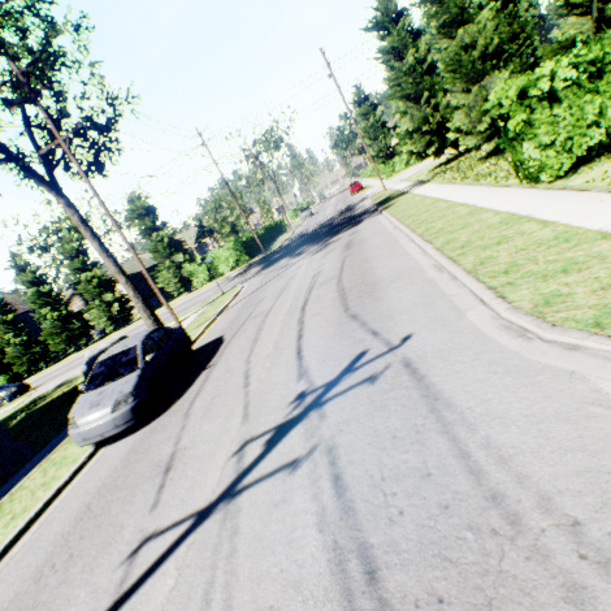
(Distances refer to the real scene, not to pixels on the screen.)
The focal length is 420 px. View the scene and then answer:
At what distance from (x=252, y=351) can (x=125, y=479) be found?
167 inches

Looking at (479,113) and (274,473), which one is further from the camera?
(479,113)

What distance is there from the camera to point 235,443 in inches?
250

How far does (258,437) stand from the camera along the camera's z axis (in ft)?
20.3

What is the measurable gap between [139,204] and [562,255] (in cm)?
3802

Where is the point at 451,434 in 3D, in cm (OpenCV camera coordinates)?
(146, 129, 413)

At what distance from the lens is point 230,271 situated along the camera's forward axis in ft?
131

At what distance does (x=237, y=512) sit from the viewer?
473 centimetres

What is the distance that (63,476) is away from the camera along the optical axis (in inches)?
346

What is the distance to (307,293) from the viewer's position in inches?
545

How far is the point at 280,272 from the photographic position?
2216cm

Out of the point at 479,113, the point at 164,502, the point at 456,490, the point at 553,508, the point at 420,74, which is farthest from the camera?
the point at 420,74

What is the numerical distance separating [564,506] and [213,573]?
3.17 metres

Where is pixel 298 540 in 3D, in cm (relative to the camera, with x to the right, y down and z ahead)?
(-7, 220, 387)

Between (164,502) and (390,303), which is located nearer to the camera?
(164,502)

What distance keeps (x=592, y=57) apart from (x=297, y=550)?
12541 millimetres

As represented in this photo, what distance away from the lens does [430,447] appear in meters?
4.10

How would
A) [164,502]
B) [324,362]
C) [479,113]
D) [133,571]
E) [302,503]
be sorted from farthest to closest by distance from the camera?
[479,113]
[324,362]
[164,502]
[133,571]
[302,503]

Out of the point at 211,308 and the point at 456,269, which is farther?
the point at 211,308

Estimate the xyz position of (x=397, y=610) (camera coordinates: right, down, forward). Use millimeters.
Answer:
(627, 2084, 2815)

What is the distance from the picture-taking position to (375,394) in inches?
222

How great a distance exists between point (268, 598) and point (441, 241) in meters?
9.35

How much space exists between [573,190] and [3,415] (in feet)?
103
